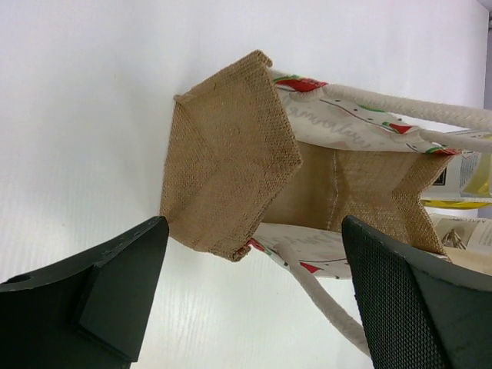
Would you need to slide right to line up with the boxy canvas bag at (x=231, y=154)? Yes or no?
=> no
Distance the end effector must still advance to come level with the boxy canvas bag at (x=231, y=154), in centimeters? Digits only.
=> 8.2
